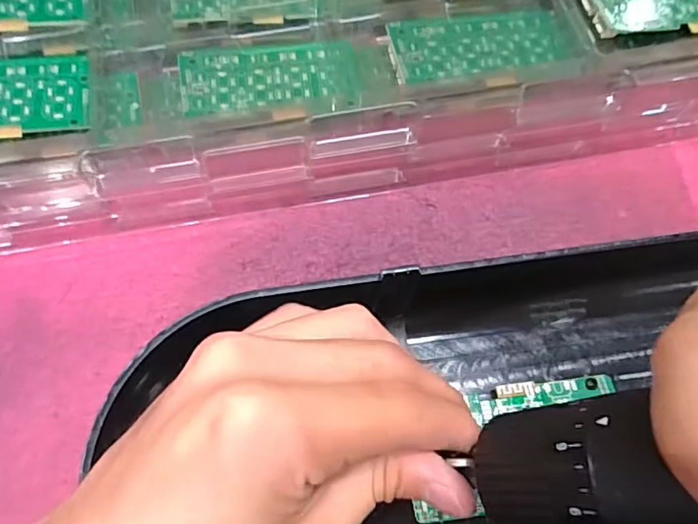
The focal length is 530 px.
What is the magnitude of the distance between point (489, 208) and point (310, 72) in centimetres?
11.8

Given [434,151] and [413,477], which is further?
[434,151]

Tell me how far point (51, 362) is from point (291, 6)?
9.11 inches

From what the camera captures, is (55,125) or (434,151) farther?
(434,151)

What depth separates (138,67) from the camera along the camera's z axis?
28.1 centimetres

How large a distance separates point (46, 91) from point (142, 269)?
9.9 centimetres

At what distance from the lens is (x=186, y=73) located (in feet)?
0.896

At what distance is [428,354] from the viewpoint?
0.799ft

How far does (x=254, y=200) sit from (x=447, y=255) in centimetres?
10.2

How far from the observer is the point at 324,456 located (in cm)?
12.1

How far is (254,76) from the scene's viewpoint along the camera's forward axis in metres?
0.279

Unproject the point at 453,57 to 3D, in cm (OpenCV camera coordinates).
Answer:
(5.4, -10.7, 29.1)

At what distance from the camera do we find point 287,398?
119mm

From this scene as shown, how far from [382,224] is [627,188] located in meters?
0.129

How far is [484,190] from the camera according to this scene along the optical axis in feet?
0.935

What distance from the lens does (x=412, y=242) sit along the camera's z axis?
0.272 meters

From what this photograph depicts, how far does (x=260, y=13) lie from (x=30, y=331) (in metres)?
0.210

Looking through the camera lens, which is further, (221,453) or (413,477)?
(413,477)

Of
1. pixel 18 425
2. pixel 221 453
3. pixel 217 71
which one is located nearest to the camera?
pixel 221 453

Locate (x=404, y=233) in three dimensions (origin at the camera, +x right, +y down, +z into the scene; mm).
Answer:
(27, -14, 273)

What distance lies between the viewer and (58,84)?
255 millimetres

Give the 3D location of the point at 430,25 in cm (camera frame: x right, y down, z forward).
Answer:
(4.3, -12.8, 30.0)

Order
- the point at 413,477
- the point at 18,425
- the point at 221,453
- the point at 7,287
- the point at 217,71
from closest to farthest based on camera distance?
the point at 221,453 < the point at 413,477 < the point at 18,425 < the point at 7,287 < the point at 217,71
